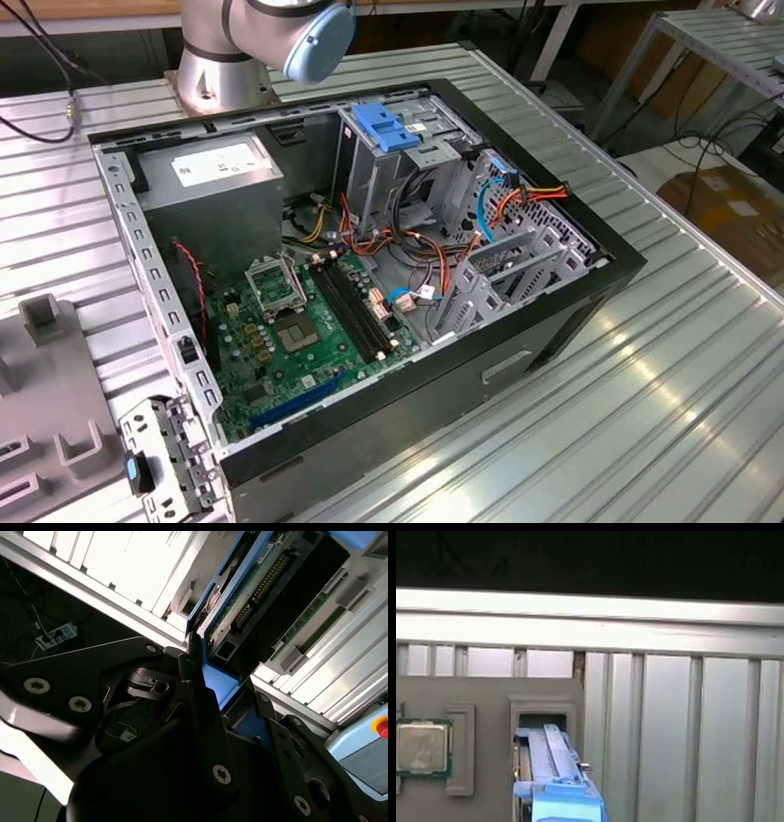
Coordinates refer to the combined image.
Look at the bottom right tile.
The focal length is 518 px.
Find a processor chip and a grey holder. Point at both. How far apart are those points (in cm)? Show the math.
Processor chip: pixel (423, 748), depth: about 32.8 cm
Grey holder: pixel (489, 700), depth: about 34.1 cm
Difference across the image: about 5.0 cm
Depth difference = 34.1 - 32.8 = 1.3 cm
Distance = sqrt(difference across the image^2 + depth difference^2) = sqrt(5.0^2 + 1.3^2) = 5.2 cm
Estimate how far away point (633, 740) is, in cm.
35.1
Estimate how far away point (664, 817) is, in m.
0.351
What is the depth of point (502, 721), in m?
0.341
